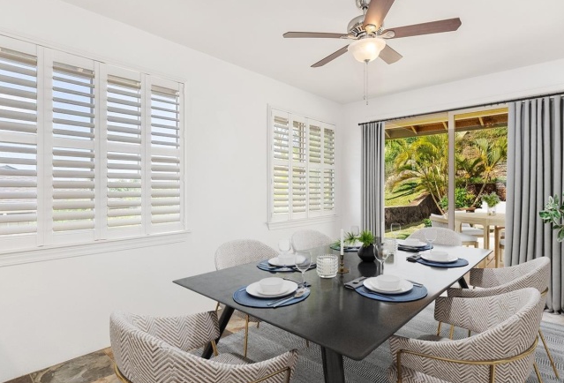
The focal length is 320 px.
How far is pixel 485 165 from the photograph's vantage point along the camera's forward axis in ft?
12.8

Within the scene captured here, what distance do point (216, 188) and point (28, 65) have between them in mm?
1699

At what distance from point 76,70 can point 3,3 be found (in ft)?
1.67

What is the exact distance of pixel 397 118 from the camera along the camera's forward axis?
14.1 ft

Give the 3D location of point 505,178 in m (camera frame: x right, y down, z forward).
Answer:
(2.70, -0.15, 3.65)

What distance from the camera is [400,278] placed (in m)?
1.66

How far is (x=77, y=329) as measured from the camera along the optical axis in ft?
8.15

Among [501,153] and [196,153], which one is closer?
[196,153]

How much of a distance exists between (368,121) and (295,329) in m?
3.93

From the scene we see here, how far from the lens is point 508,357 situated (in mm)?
1175

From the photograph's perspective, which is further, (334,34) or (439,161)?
(439,161)

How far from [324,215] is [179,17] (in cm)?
311

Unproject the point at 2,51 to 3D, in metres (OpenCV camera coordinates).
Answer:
(-1.79, -0.91, 2.18)

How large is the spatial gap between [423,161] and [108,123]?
4135 millimetres

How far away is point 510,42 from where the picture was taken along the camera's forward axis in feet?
8.93

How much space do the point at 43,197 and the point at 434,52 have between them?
3457mm

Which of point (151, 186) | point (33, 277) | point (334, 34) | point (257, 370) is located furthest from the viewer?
point (151, 186)

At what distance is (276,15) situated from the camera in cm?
240

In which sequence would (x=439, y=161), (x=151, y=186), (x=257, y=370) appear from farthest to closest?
(x=439, y=161) > (x=151, y=186) > (x=257, y=370)

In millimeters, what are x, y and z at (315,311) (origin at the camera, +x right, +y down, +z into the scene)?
(151, 519, 1377)

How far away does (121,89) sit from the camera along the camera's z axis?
2672 mm

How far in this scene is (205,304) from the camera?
10.6 feet

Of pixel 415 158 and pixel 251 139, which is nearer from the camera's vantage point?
pixel 251 139
